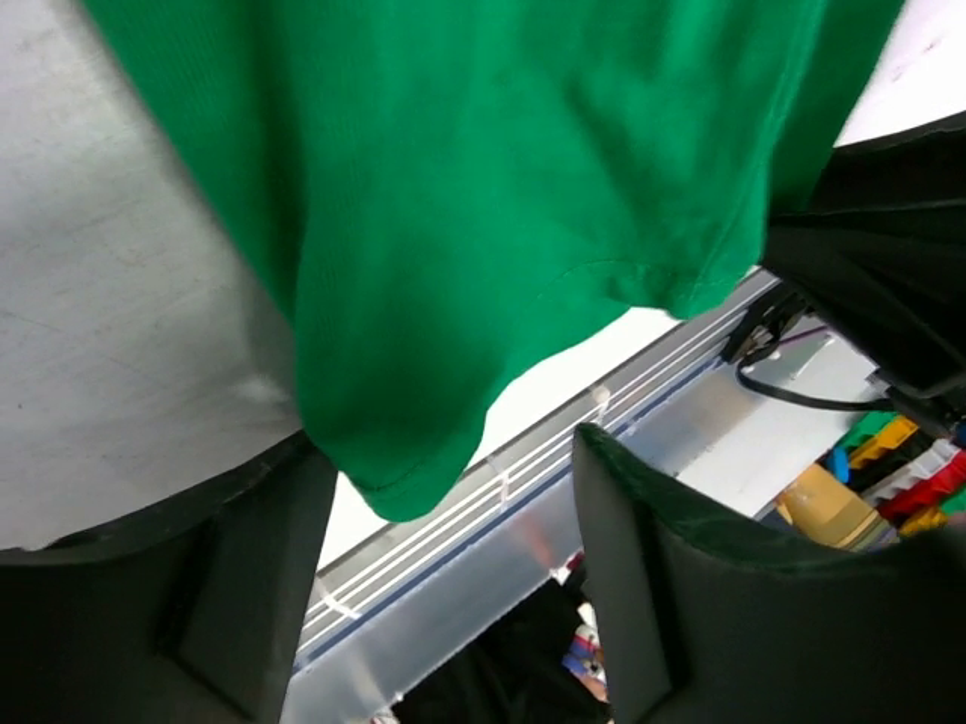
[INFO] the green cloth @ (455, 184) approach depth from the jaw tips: 0.6 cm
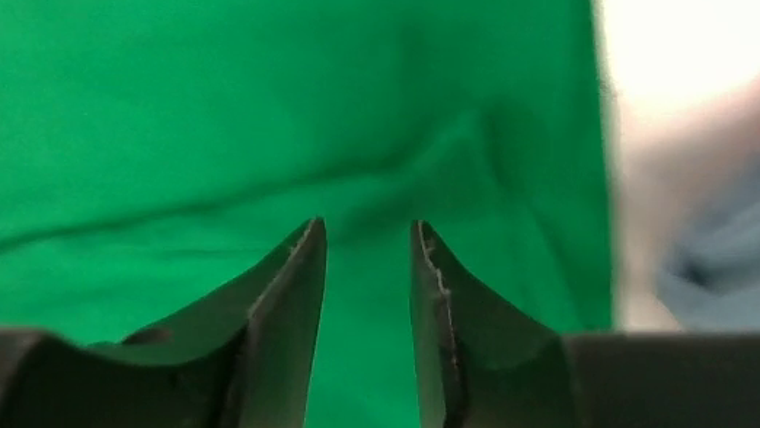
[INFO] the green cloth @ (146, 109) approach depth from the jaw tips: 5.0 cm
